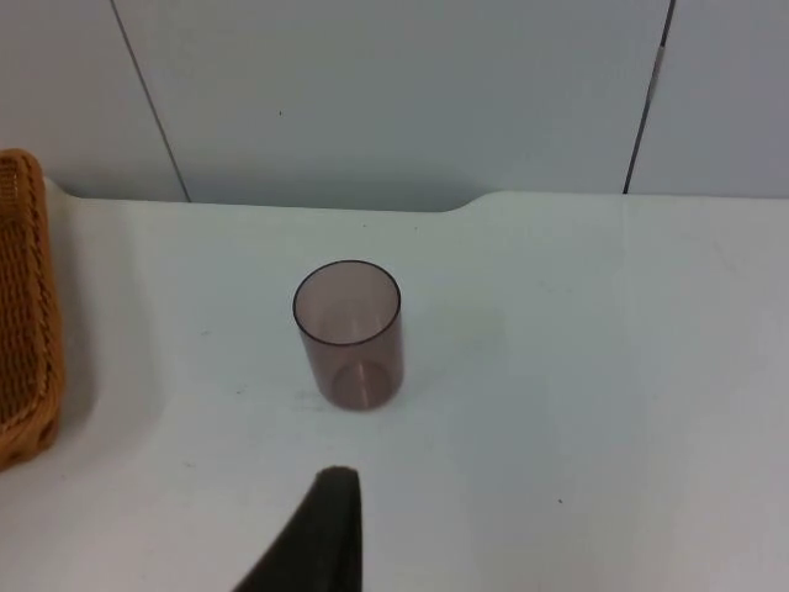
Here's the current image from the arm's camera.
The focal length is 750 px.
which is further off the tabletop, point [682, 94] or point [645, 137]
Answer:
point [682, 94]
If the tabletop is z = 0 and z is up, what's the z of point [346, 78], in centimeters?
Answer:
11.9 centimeters
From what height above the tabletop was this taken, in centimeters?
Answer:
46.2 centimeters
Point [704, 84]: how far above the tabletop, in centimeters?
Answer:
11.6 centimeters
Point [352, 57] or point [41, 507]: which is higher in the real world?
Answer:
point [352, 57]
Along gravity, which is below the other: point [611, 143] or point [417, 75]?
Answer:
point [611, 143]
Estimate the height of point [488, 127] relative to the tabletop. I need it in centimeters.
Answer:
7.2 centimeters
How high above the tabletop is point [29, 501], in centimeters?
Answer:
0.0 centimeters
